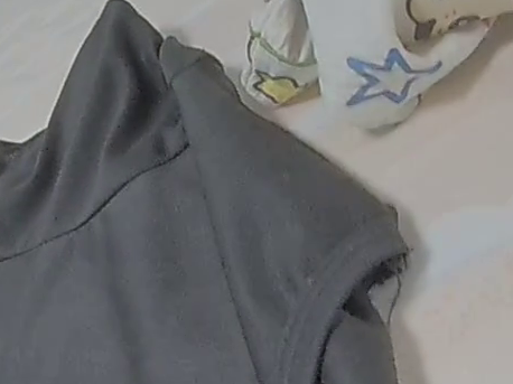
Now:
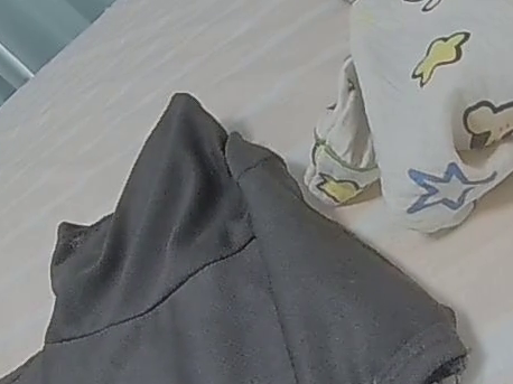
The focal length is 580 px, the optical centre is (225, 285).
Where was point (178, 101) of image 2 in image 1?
[112, 6]
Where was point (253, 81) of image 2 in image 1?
out of view
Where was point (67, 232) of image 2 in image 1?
out of view
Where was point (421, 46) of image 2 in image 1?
out of view
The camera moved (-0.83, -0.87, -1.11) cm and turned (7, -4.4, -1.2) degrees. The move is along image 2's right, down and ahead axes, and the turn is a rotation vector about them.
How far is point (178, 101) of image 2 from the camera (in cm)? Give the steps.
Match in image 1: (112, 6)
Lens distortion: too large to triangulate
Depth by eye: about 32.5 cm
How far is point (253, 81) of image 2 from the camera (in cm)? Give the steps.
Match in image 1: out of view, so can't triangulate
Depth by eye: about 37.6 cm
